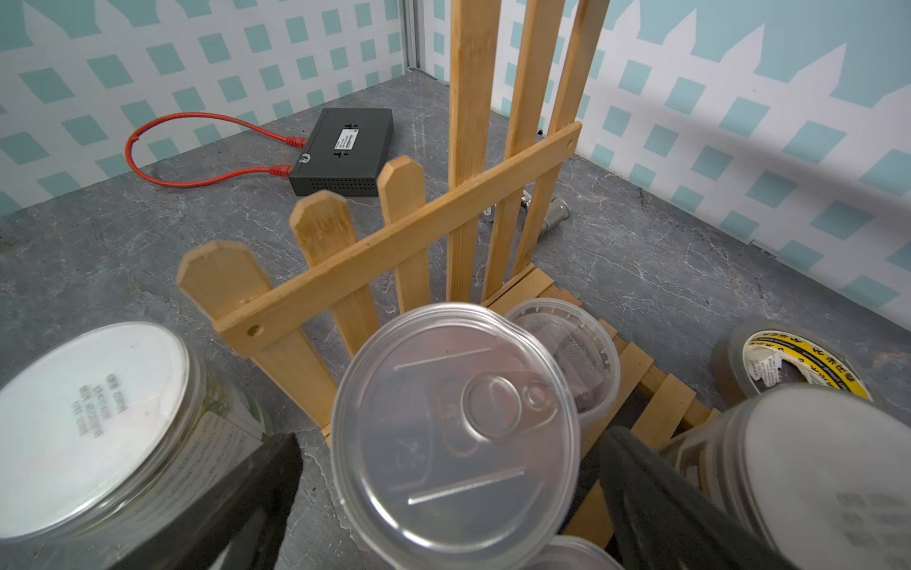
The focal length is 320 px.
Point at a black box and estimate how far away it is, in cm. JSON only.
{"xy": [339, 165], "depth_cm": 38.0}
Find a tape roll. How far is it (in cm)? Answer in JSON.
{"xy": [770, 353], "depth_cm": 25.9}
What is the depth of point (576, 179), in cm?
41.2
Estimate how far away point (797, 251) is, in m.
0.355
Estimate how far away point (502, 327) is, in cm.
11.8
